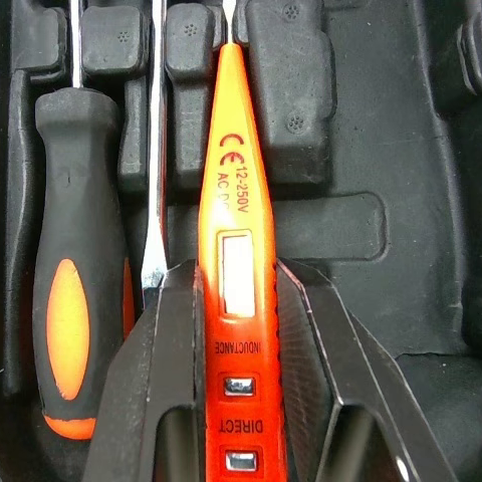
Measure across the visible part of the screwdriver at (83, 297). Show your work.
Real span ≈ 8.5 cm
Opposite edges: (83, 87), (83, 439)
Span in pixels = 439 − 87 = 352 px
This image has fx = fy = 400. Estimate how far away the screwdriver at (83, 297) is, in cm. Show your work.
Depth = focal length × real span / span in pixels = 400 × 8.5 / 352 = 9.7 cm
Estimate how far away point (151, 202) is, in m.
0.10
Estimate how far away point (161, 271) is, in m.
0.10
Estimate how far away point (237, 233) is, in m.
0.09
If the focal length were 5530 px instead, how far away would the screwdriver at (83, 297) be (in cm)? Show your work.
Depth = focal length × real span / span in pixels = 5530 × 8.5 / 352 = 133.5 cm
